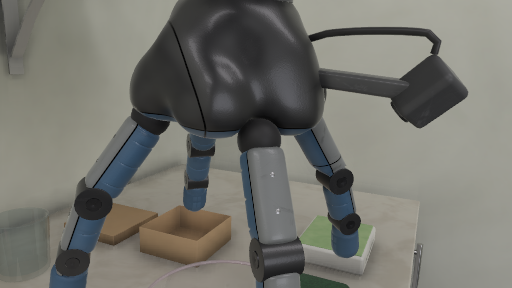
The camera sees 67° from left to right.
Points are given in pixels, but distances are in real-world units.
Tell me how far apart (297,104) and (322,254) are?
1.373 feet

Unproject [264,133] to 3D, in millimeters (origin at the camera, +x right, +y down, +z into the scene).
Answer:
(4, -4, 163)

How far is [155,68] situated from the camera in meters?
0.168

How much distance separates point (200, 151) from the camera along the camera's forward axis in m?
0.277

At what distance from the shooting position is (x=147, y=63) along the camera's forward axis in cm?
17.2

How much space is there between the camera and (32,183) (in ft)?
2.195

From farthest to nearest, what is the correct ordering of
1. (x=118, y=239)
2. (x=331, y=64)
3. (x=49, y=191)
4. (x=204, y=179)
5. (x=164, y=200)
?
(x=331, y=64) → (x=164, y=200) → (x=49, y=191) → (x=118, y=239) → (x=204, y=179)

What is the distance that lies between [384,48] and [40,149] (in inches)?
28.57

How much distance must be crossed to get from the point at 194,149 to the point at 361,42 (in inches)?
28.28

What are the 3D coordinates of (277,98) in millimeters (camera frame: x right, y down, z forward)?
(9, -19, 166)

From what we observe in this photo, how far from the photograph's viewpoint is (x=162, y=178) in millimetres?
934

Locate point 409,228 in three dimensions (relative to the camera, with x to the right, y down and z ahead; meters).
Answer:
(0.271, 0.149, 0.688)

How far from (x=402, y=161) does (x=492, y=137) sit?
186mm

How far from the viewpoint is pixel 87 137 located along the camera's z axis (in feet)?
2.514

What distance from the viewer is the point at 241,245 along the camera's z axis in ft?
1.990

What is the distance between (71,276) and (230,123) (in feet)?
0.393

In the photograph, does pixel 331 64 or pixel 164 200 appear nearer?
pixel 164 200

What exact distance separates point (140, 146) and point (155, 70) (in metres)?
0.040

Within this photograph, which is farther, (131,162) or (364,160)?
(364,160)

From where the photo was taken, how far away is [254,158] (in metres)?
0.160

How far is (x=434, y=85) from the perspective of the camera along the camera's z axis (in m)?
0.154

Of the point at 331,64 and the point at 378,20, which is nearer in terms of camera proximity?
the point at 378,20

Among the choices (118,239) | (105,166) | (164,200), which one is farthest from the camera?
(164,200)
